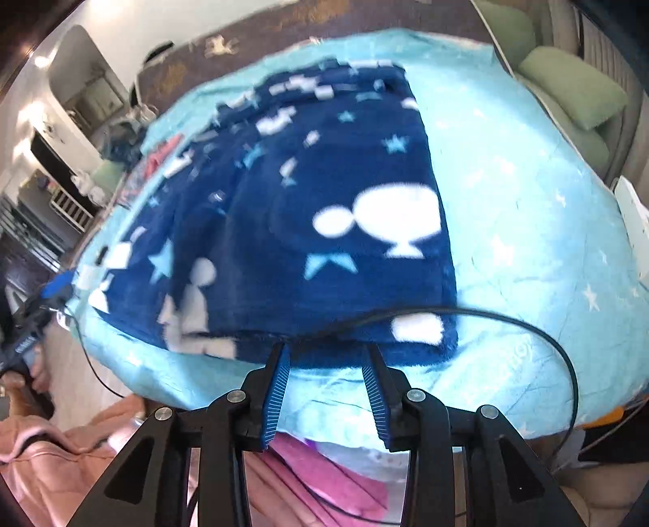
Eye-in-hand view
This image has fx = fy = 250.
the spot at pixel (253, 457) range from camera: 8.0 inches.
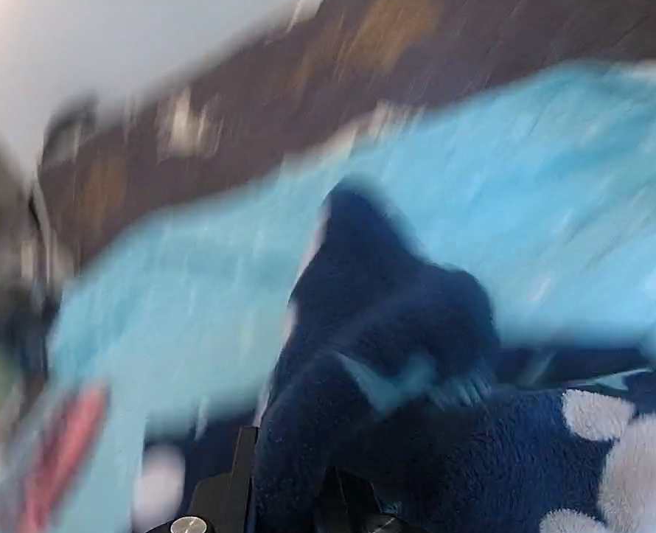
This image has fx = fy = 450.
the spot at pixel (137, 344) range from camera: 32.3 inches.
